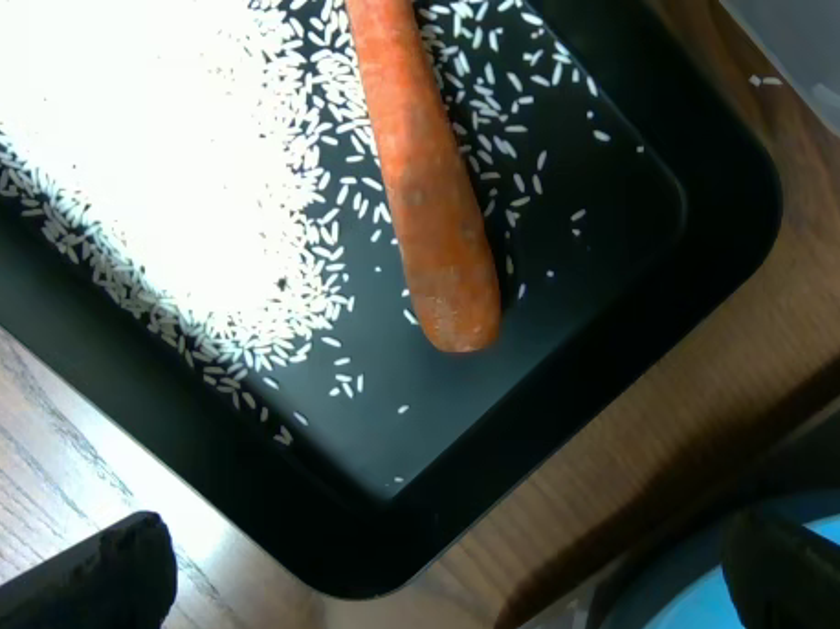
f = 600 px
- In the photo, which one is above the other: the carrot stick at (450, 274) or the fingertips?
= the carrot stick at (450, 274)
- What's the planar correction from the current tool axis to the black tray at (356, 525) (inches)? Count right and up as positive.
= (-1.3, -3.5)
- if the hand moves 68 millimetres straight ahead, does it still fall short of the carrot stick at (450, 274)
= yes
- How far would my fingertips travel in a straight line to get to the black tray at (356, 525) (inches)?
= 5.2
